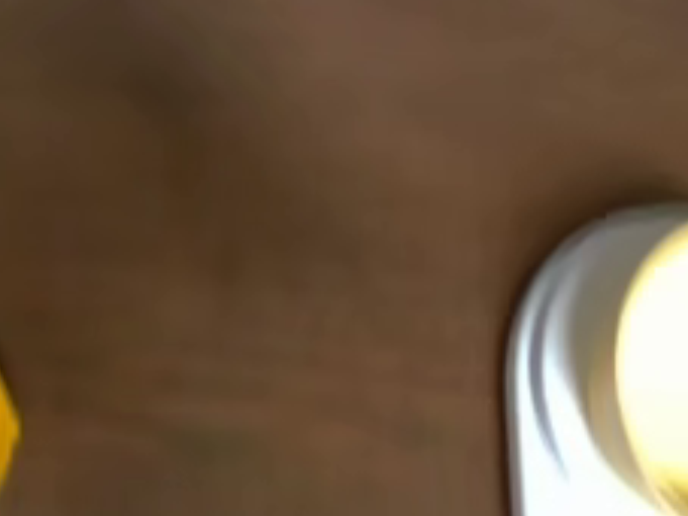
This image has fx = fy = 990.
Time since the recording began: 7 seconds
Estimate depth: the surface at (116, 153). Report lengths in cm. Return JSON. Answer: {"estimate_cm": 39}
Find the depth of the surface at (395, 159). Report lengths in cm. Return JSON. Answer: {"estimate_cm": 42}
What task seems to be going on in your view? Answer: Unclear; no action is visible
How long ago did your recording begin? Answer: 7 seconds ago
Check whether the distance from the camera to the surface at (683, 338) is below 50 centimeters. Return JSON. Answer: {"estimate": true}
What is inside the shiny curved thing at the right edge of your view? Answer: A pale yellow rounded object
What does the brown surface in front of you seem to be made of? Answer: It looks like wood, though the image is blurry.
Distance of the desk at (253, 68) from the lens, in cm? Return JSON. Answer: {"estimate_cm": 42}
